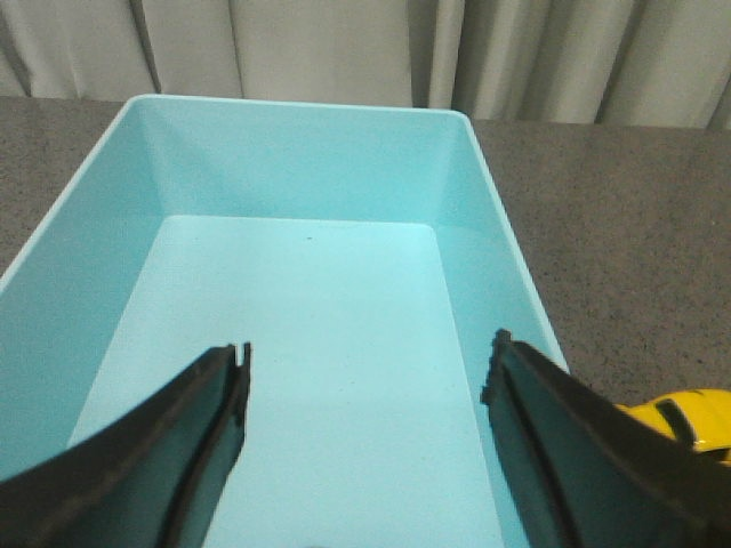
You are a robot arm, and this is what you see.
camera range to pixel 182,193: 44.2 centimeters.
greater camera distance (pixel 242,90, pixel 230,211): Pixel 242,90.
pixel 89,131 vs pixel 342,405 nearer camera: Pixel 342,405.
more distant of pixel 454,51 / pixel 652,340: Pixel 454,51.
